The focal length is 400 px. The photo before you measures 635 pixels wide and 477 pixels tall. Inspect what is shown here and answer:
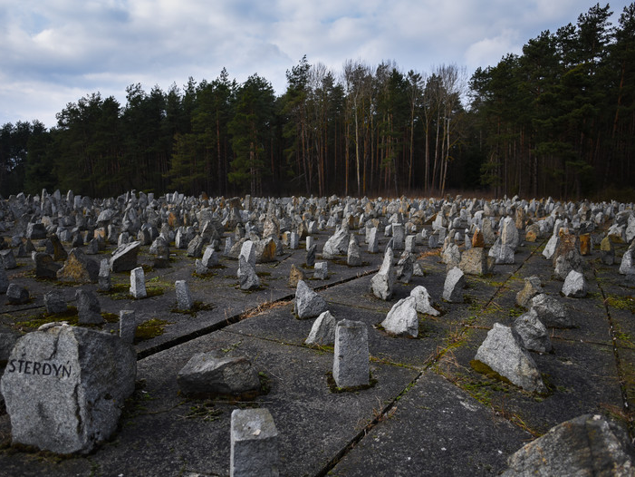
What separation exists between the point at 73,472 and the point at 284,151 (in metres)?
37.3

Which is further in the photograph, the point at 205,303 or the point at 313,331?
the point at 205,303

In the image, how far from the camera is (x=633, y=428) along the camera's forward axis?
2.09 metres

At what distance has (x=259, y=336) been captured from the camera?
3.41 metres

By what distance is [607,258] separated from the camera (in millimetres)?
6328

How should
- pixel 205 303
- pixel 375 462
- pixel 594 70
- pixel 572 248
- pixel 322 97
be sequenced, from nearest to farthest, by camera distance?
pixel 375 462, pixel 205 303, pixel 572 248, pixel 594 70, pixel 322 97

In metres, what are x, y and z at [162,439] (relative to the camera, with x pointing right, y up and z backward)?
(-0.79, -1.02, -2.04)

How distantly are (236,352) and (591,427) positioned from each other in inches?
92.0

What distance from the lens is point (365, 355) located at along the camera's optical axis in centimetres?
254

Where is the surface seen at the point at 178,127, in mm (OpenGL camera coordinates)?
(-13442, 10779, -38861)

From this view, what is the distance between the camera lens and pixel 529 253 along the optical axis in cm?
731

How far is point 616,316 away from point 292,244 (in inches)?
211

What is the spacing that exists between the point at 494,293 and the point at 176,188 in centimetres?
3576

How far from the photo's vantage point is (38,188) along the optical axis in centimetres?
3863

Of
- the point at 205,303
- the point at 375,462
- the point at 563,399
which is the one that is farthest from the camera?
the point at 205,303

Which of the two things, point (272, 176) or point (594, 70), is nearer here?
point (594, 70)

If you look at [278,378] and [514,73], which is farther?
[514,73]

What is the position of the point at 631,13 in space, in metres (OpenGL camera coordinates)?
(20.28, 14.52, -25.44)

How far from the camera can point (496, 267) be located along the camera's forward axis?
20.3 feet

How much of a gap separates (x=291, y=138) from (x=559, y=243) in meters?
38.9

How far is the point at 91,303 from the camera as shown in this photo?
3.61 metres

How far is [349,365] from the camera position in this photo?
2517 millimetres

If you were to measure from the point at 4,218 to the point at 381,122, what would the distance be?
88.9 ft
